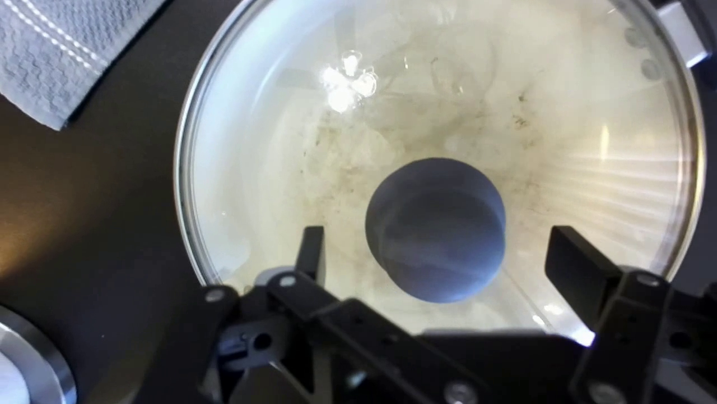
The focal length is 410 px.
In this image, the depth of the surface at [26, 175] is roughly 293 mm.
Of the surface at [321, 221] and the surface at [534, 375], nearest the camera position is the surface at [534, 375].
From the lens, the surface at [469, 63] is about 253 mm away.
A string stretched from the surface at [534, 375] to the surface at [321, 221] would measure 217 mm.
